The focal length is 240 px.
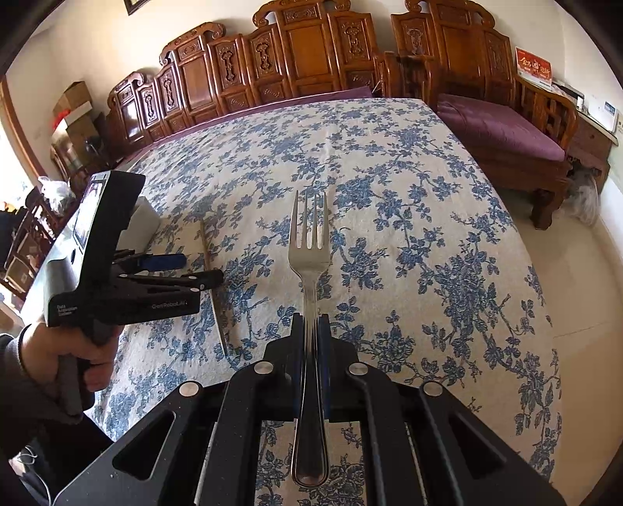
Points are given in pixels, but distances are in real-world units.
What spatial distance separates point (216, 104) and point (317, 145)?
1.211 metres

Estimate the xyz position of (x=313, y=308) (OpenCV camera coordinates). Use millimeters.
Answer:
(2, 26, 135)

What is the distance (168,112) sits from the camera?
1188mm

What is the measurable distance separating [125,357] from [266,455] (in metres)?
0.199

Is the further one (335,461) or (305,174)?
(305,174)

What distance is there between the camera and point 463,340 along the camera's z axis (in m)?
0.156

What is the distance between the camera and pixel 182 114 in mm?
1196

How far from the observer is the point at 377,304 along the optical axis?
193 mm

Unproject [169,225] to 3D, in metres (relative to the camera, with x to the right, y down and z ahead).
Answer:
(-0.226, -0.060, 0.335)

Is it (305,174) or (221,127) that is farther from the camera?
(221,127)

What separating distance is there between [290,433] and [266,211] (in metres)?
0.248

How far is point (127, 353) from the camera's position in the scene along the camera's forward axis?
0.205 meters

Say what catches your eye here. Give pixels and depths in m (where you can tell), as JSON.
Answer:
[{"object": "steel fork", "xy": [308, 249], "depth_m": 0.156}, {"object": "purple cushion", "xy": [502, 129]}]

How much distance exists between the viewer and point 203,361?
0.620 feet

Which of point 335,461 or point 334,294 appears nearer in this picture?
point 335,461

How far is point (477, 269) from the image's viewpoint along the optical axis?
0.623 feet

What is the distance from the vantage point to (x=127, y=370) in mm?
191

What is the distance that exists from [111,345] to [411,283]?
0.878 ft
